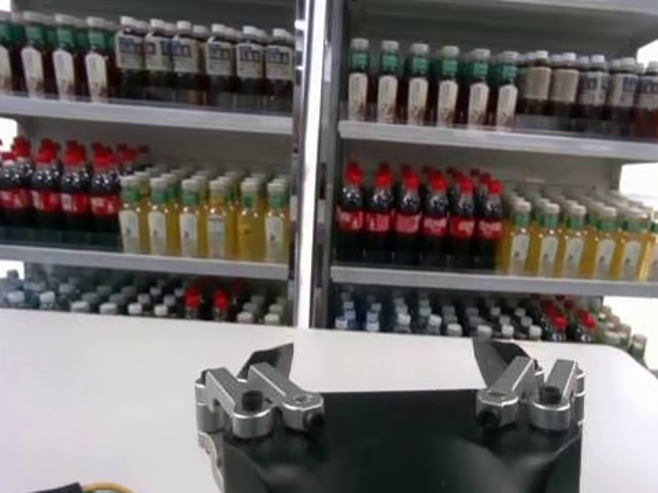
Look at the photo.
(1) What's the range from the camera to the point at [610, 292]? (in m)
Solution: about 1.092 meters
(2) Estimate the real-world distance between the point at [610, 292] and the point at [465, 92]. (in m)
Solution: about 0.629 meters
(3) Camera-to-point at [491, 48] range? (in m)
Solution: about 1.319 meters
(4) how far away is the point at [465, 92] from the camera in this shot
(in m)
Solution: about 1.096 meters
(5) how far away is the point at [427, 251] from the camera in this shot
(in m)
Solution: about 1.145 meters
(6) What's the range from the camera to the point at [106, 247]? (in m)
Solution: about 1.213 meters
